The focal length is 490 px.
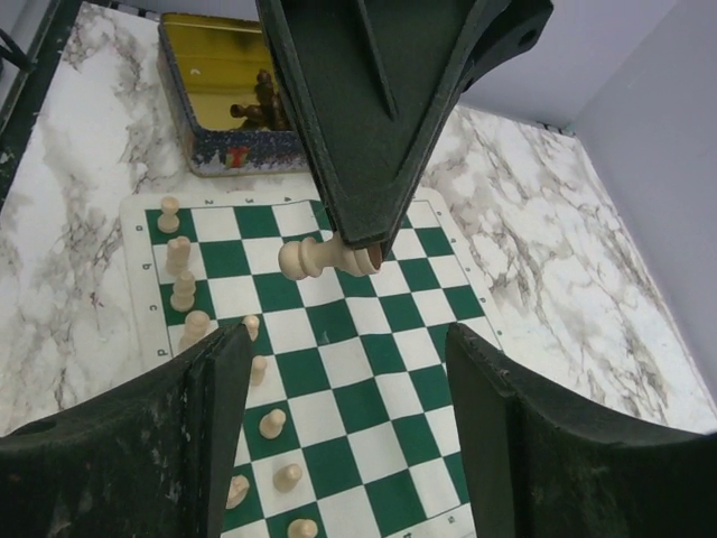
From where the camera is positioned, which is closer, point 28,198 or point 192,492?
point 192,492

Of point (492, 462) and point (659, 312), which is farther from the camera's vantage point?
point (659, 312)

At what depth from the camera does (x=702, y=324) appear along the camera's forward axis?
57.9 cm

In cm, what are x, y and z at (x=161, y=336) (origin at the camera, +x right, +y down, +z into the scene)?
(-14.4, 5.0, 35.7)

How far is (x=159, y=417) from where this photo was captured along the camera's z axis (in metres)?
0.084

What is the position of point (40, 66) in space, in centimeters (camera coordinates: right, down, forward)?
(-29.9, -19.1, 45.7)

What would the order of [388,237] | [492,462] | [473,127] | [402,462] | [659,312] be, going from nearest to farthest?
[492,462]
[388,237]
[402,462]
[659,312]
[473,127]

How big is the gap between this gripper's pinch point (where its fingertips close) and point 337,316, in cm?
27.2

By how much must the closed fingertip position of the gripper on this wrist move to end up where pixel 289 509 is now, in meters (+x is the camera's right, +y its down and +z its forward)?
(-0.042, 0.141, 0.174)

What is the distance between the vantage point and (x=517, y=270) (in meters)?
0.541

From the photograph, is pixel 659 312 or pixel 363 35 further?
pixel 659 312

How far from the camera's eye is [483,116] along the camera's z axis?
70.0 cm

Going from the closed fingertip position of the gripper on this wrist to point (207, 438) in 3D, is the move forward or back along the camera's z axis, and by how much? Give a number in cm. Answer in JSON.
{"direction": "back", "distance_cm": 4.1}

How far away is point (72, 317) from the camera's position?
343 mm

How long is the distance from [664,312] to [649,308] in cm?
2.7

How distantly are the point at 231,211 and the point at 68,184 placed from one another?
0.131 metres

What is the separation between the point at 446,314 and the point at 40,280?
0.336 m

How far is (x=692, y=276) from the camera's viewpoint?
1.964ft

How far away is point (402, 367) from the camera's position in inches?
16.38

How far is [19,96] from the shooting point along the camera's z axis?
43.0 cm

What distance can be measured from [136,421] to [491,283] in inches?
18.61

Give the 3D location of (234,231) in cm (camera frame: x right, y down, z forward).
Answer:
(-10.9, -3.3, 43.2)

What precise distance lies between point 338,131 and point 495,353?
0.068 metres

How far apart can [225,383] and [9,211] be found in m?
0.347

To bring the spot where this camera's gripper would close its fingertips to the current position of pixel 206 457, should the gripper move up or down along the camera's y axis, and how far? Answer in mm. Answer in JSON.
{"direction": "down", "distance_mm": 22}

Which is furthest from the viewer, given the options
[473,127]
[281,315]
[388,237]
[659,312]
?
[473,127]

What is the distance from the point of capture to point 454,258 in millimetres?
514
